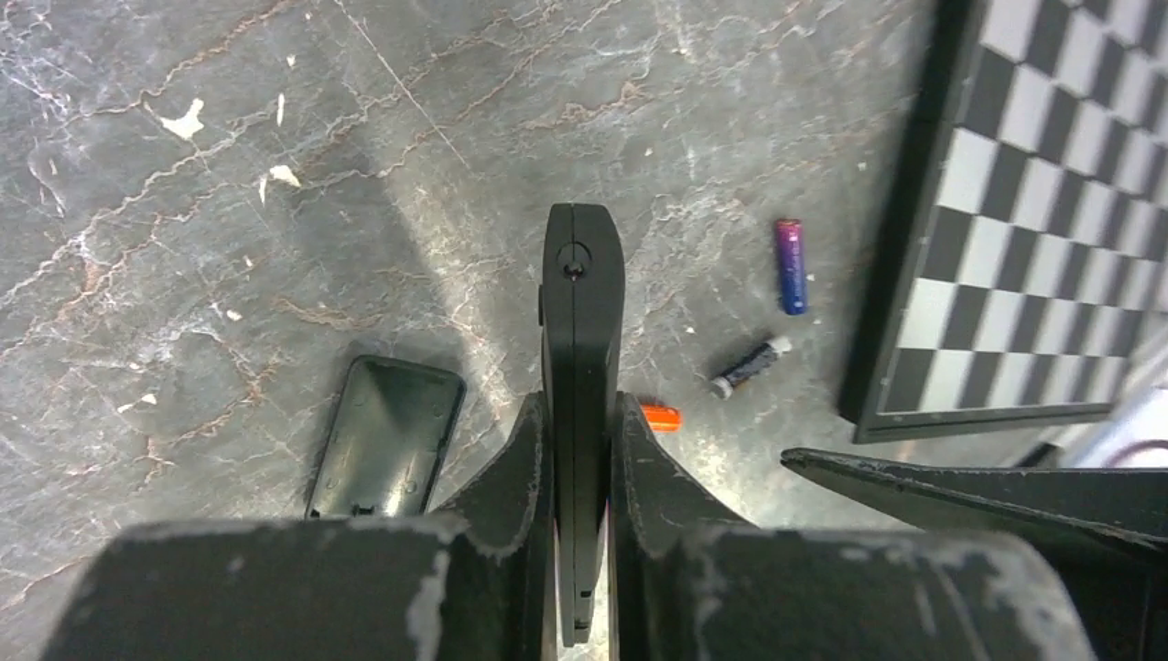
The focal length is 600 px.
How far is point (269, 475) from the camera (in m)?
0.184
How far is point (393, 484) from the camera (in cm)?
20.3
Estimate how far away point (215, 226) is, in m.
0.160
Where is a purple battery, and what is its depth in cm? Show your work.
Location: (788, 227)
Edges: (788, 219), (794, 314)
Size in the image = sqrt((794 - 788)^2 + (314 - 219)^2) = 95 px
True size: about 4.3 cm
Depth = focal length * true size / size in the image = 600 * 4.3 / 95 = 27.2 cm
